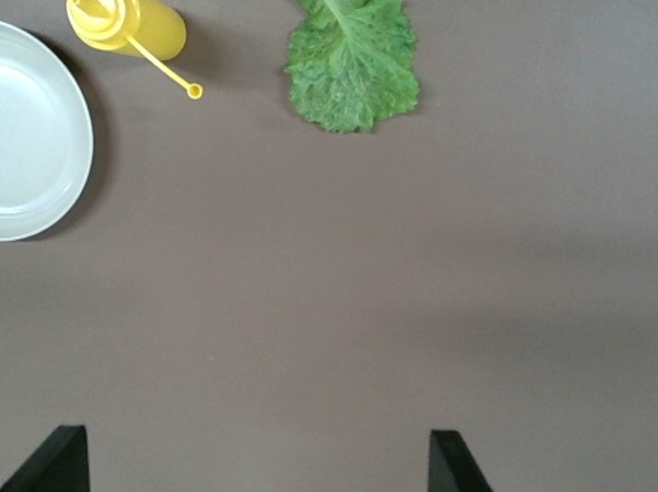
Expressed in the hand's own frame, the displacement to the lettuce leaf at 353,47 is 5.7 cm right, 17.4 cm up and 34.2 cm forward.
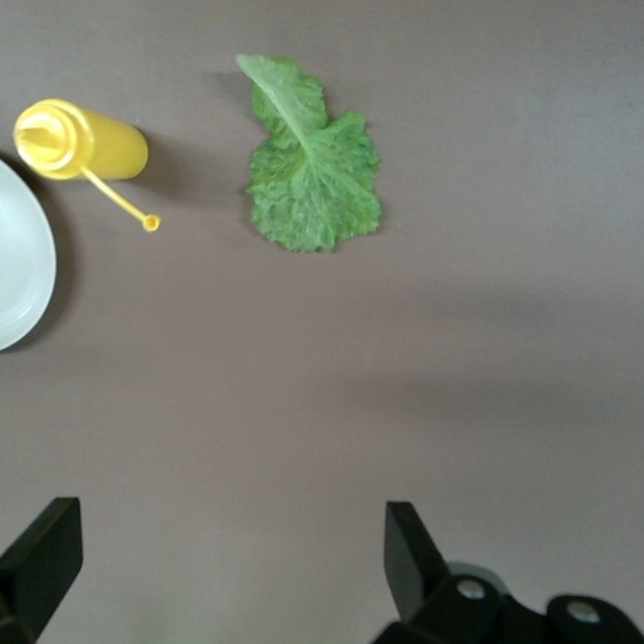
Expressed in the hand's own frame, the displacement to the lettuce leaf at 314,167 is 4.9 cm right, 15.7 cm up and 28.2 cm forward.
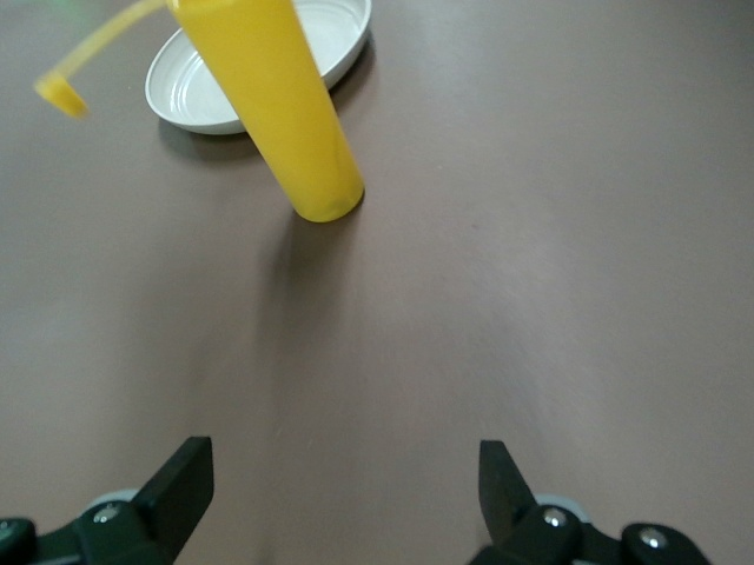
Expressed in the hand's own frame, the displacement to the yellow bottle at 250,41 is 3.9 cm left, 15.1 cm up and 2.8 cm forward.
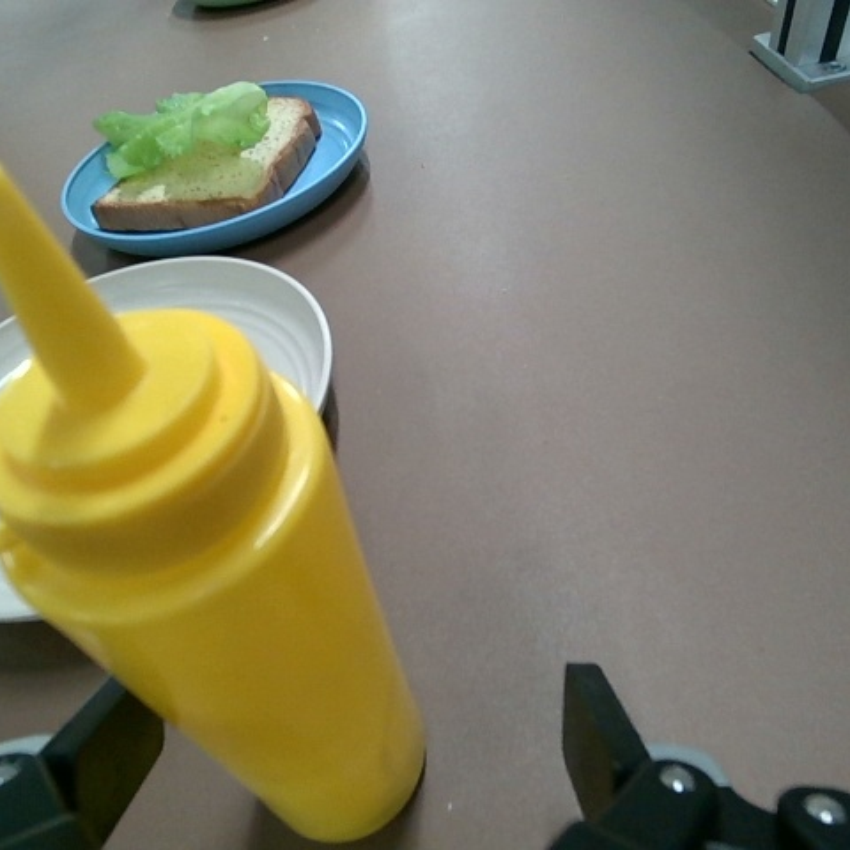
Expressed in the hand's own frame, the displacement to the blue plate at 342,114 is 3.5 cm left, 23.7 cm up and 33.0 cm forward.
